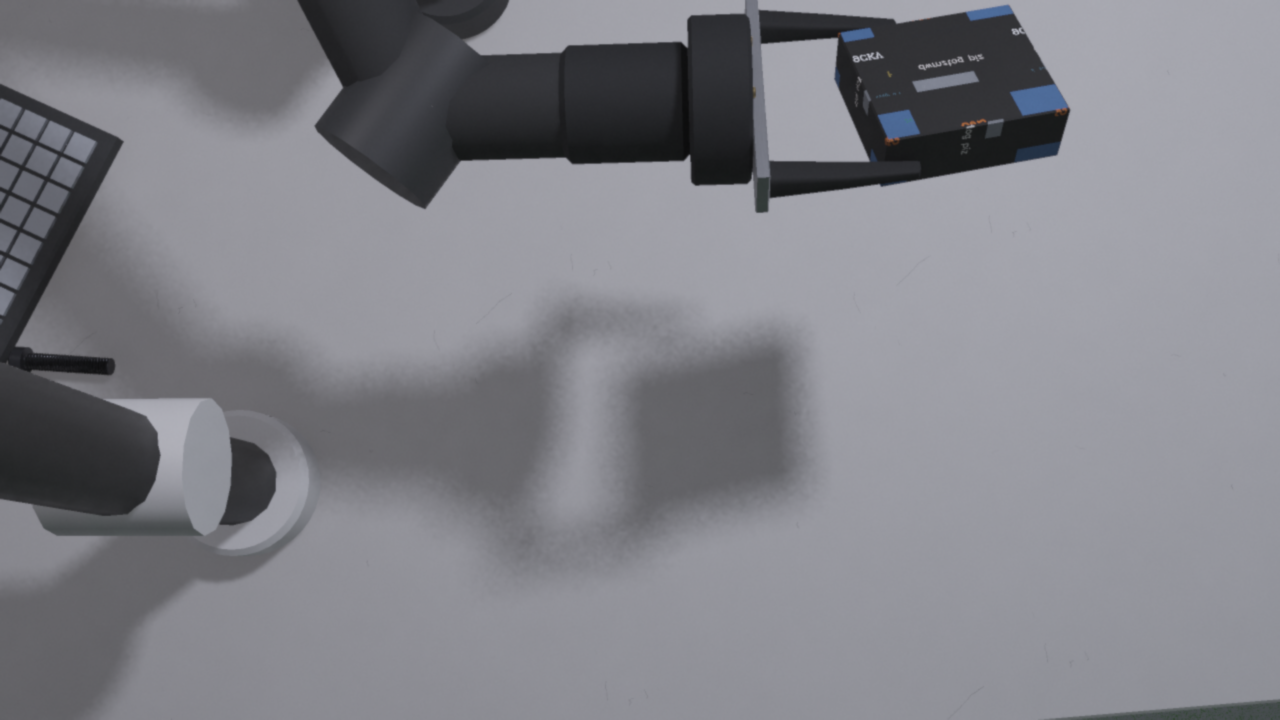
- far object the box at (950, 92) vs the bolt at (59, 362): The bolt.
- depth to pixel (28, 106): 87 cm.
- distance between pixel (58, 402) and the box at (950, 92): 40 cm.
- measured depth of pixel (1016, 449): 83 cm.
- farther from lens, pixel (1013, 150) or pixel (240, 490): Pixel (240, 490).
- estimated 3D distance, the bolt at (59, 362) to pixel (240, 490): 19 cm.
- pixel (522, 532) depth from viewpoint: 84 cm.
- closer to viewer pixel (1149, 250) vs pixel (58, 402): Pixel (58, 402).
